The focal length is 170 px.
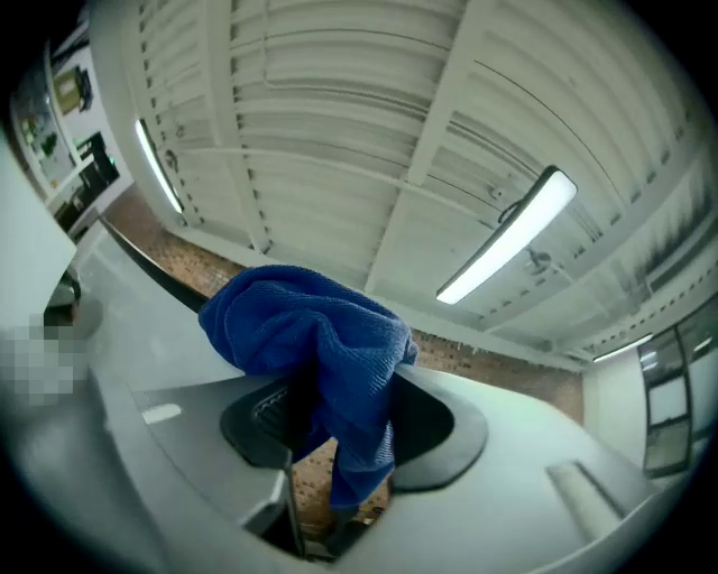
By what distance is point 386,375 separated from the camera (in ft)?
0.251

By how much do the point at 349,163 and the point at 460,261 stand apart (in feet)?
3.932

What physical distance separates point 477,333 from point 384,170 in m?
2.120

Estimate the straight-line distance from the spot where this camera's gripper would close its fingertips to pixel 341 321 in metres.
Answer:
0.033

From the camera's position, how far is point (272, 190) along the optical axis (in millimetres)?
1365

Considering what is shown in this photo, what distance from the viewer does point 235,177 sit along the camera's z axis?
45.58 inches

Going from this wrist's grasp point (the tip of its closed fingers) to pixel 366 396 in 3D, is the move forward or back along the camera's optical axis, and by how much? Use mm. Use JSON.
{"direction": "back", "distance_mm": 33}

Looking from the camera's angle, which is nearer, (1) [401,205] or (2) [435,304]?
(1) [401,205]

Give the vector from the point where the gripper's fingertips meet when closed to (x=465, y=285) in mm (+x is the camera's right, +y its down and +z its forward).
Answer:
(773, -32, 912)

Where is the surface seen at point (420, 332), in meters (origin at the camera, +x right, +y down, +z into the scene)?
(0.773, 0.562, 1.782)

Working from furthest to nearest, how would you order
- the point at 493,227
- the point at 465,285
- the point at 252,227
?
1. the point at 252,227
2. the point at 465,285
3. the point at 493,227

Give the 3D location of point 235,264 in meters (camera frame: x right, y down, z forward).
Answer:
(-1.408, -0.222, 1.832)

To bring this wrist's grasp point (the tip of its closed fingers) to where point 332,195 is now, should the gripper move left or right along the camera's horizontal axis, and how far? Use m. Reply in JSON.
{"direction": "left", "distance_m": 0.139}

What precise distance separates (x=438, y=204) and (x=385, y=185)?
386 mm

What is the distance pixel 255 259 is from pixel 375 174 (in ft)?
5.592

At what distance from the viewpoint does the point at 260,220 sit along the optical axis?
5.489ft

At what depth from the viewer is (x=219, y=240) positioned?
1.938 meters

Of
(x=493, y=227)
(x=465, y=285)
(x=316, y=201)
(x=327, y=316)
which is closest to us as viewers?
(x=327, y=316)

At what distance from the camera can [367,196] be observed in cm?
118.4

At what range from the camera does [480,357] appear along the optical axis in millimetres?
1678

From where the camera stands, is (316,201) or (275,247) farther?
(275,247)

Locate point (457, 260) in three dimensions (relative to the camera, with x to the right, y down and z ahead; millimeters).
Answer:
(927, -189, 1340)

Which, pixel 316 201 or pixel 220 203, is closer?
pixel 316 201

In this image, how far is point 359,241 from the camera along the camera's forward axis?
62.58 inches

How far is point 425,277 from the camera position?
5.430ft

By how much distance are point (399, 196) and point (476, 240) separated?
28.17 inches

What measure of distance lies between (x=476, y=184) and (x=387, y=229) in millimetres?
661
